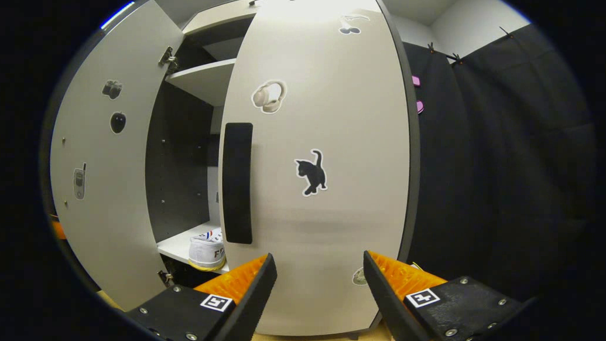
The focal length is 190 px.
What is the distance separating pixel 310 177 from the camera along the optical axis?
0.206 metres

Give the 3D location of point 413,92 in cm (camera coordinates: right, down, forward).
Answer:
(15.5, -12.6, 21.1)

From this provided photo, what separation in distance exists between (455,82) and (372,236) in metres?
0.986

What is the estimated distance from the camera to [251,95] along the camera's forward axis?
0.204 meters

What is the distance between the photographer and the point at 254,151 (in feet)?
0.670

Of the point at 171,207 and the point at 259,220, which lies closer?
the point at 259,220

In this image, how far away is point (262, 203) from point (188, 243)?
1.091 feet

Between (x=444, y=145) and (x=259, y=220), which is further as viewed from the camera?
(x=444, y=145)

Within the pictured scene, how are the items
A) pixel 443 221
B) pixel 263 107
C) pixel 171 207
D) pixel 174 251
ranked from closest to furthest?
pixel 263 107, pixel 174 251, pixel 171 207, pixel 443 221

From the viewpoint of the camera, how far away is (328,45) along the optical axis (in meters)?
0.208

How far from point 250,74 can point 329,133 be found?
13.6 centimetres

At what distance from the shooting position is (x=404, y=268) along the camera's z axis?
98 millimetres

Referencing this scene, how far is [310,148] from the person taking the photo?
20.6 centimetres

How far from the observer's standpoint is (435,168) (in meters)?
0.597

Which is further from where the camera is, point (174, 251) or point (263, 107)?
point (174, 251)

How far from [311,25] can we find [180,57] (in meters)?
0.379

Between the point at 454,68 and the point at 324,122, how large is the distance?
1.054m

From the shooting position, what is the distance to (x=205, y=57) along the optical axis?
0.443 meters

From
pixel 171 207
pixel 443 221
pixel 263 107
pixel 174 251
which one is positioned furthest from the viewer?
pixel 443 221

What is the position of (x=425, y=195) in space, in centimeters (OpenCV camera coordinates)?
(46.8, 11.2, 59.7)

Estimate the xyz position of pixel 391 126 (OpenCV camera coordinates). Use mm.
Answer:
(110, -62, 208)

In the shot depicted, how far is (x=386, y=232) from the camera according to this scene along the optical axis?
0.207 m

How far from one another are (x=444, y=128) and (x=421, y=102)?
15.7 cm
